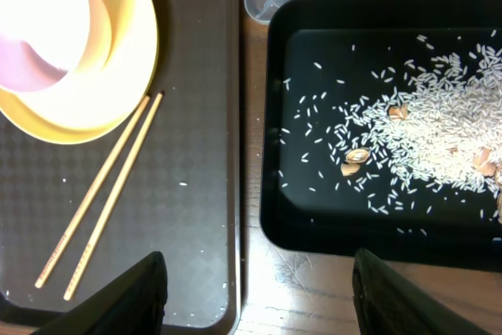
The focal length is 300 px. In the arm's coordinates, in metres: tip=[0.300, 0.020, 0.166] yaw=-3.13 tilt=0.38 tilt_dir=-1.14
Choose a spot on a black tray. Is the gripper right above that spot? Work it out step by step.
Black tray: pixel (323, 221)
Where the gripper would land: (286, 189)
Error right in the picture ≈ 0.034 m
Error up in the picture ≈ -0.028 m
Picture right, in the arm's axes = (cos(yaw), sin(yaw)) = (cos(-3.13), sin(-3.13)) = (-1.000, -0.012)
Picture up, in the arm's axes = (-sin(yaw), cos(yaw)) = (0.012, -1.000)
Move = error right × picture right + error up × picture up = 0.034 × (-1.000, -0.012) + (-0.028) × (0.012, -1.000) = (-0.034, 0.028) m
Target = tip + move = (0.300, 0.020) + (-0.034, 0.028) = (0.266, 0.048) m
Length of the move = √((-0.034)² + 0.028²) = 0.044 m
Lined up (within 0.02 m)? 0.044 ≥ 0.02, so no
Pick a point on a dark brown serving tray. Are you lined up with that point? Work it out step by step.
Dark brown serving tray: pixel (175, 219)
Where the gripper would land: (286, 189)
Error right in the picture ≈ -0.105 m
Error up in the picture ≈ -0.033 m
Picture right, in the arm's axes = (cos(yaw), sin(yaw)) = (cos(-3.13), sin(-3.13)) = (-1.000, -0.012)
Picture up, in the arm's axes = (-sin(yaw), cos(yaw)) = (0.012, -1.000)
Move = error right × picture right + error up × picture up = -0.105 × (-1.000, -0.012) + (-0.033) × (0.012, -1.000) = (0.105, 0.034) m
Target = tip + move = (0.300, 0.020) + (0.105, 0.034) = (0.405, 0.054) m
Length of the move = √(0.105² + 0.034²) = 0.110 m
Lined up (within 0.02 m)? 0.110 ≥ 0.02, so no
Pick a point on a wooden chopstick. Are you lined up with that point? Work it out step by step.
Wooden chopstick: pixel (117, 149)
Where the gripper would land: (286, 189)
Error right in the picture ≈ -0.162 m
Error up in the picture ≈ 0.034 m
Picture right, in the arm's axes = (cos(yaw), sin(yaw)) = (cos(-3.13), sin(-3.13)) = (-1.000, -0.012)
Picture up, in the arm's axes = (-sin(yaw), cos(yaw)) = (0.012, -1.000)
Move = error right × picture right + error up × picture up = -0.162 × (-1.000, -0.012) + 0.034 × (0.012, -1.000) = (0.162, -0.032) m
Target = tip + move = (0.300, 0.020) + (0.162, -0.032) = (0.462, -0.012) m
Length of the move = √(0.162² + (-0.032)²) = 0.165 m
Lined up (within 0.02 m)? 0.165 ≥ 0.02, so no
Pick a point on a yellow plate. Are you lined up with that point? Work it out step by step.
Yellow plate: pixel (99, 107)
Where the gripper would land: (286, 189)
Error right in the picture ≈ -0.177 m
Error up in the picture ≈ 0.073 m
Picture right, in the arm's axes = (cos(yaw), sin(yaw)) = (cos(-3.13), sin(-3.13)) = (-1.000, -0.012)
Picture up, in the arm's axes = (-sin(yaw), cos(yaw)) = (0.012, -1.000)
Move = error right × picture right + error up × picture up = -0.177 × (-1.000, -0.012) + 0.073 × (0.012, -1.000) = (0.178, -0.071) m
Target = tip + move = (0.300, 0.020) + (0.178, -0.071) = (0.478, -0.051) m
Length of the move = √(0.178² + (-0.071)²) = 0.192 m
Lined up (within 0.02 m)? 0.192 ≥ 0.02, so no
